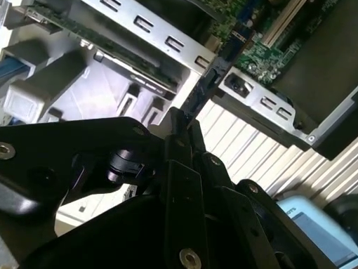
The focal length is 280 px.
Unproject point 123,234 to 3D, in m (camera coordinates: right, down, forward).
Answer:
(-0.014, 0.026, 0.071)

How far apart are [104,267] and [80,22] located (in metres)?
0.319

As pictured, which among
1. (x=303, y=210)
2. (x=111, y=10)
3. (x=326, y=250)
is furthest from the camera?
(x=326, y=250)

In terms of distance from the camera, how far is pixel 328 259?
91 millimetres

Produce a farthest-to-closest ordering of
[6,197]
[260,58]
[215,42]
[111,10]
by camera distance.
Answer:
[260,58] → [215,42] → [111,10] → [6,197]

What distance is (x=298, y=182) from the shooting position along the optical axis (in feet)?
1.447

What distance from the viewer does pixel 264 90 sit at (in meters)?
0.189

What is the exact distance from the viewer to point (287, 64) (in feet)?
1.111

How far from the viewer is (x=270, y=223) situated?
0.335ft

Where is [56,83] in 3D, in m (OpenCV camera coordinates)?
(-0.118, -0.050, 0.264)

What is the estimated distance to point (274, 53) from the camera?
0.333 m

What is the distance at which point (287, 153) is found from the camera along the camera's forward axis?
1.359 feet

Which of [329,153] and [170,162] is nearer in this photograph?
[170,162]

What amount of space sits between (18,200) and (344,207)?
20.40 inches

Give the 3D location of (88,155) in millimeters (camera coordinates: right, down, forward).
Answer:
(-30, 7, 91)

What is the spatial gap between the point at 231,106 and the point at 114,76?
0.591ft

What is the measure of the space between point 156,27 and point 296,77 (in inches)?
8.23

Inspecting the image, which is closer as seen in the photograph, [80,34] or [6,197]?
[6,197]

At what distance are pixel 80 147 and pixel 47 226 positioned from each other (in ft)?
0.089

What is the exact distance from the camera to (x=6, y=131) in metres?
0.078

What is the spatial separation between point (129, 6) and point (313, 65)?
0.219m

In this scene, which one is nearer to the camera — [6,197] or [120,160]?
[6,197]

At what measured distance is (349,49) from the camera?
0.859ft
